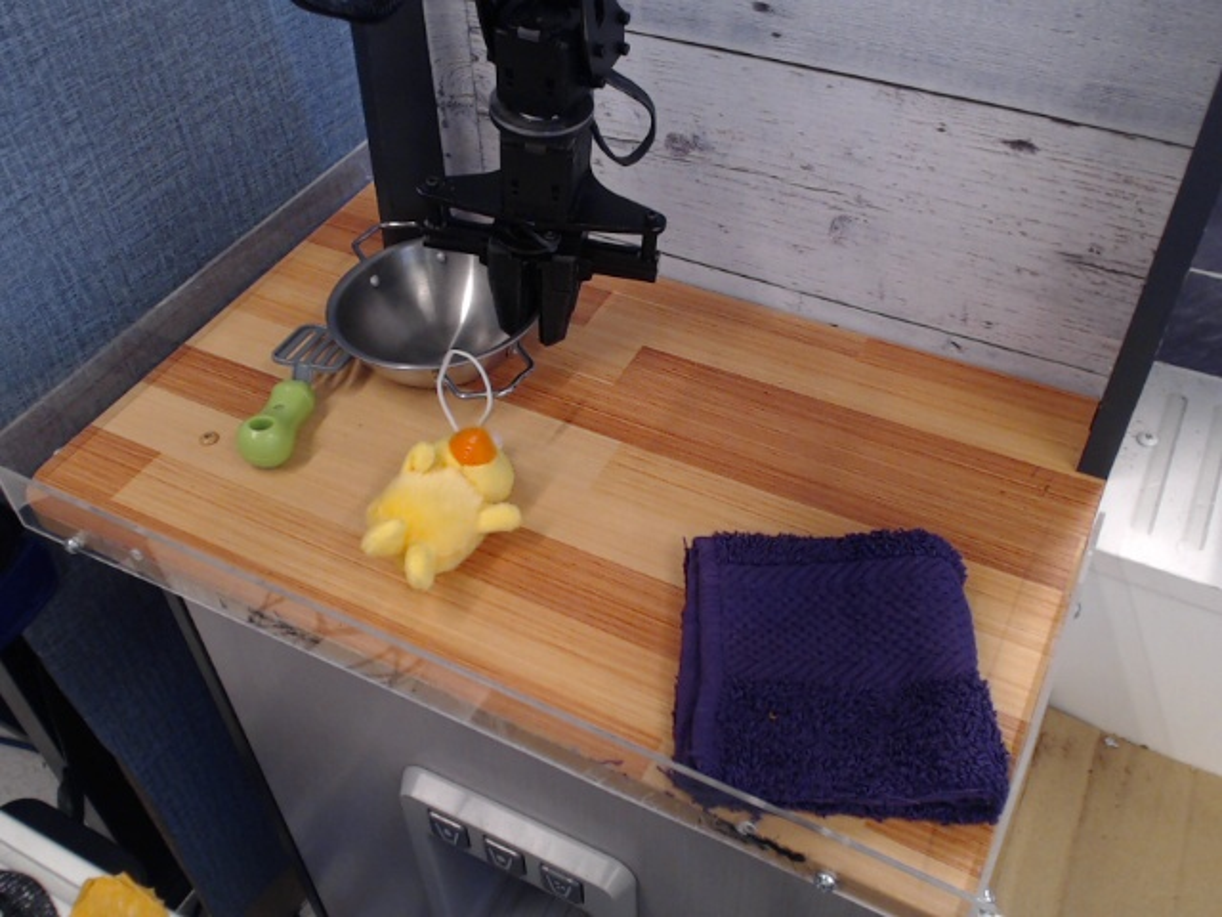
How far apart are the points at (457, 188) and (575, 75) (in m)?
0.079
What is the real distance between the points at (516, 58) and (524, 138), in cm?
2.8
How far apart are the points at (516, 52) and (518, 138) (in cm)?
3.1
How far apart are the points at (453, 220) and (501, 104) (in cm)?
7.2
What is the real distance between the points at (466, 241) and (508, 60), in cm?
9.2
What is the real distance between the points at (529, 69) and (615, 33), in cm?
3.6
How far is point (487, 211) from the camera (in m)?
0.470
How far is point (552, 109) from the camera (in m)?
0.427
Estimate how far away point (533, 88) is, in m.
0.424
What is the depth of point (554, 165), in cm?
44.6
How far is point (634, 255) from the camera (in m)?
0.484
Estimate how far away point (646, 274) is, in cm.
48.5
